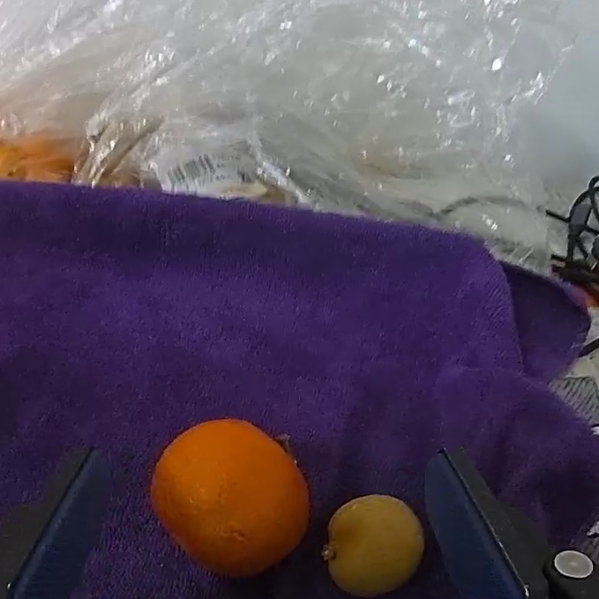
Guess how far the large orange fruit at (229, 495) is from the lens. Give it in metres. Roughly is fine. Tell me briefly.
0.12 m, roughly.

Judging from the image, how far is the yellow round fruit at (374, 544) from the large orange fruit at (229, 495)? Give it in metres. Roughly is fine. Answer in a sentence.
That's roughly 0.04 m.

